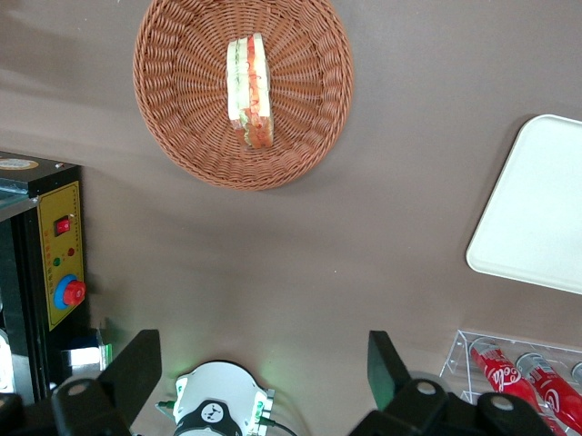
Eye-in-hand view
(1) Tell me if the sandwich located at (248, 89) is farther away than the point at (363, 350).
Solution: no
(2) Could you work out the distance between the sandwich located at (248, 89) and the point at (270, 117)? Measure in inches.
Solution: 1.7 inches
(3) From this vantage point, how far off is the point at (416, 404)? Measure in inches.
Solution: 3.8 inches
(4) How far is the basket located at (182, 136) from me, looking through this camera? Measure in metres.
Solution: 0.522 metres
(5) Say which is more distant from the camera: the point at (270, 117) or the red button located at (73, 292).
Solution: the red button located at (73, 292)
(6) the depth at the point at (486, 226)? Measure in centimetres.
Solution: 57.6 centimetres
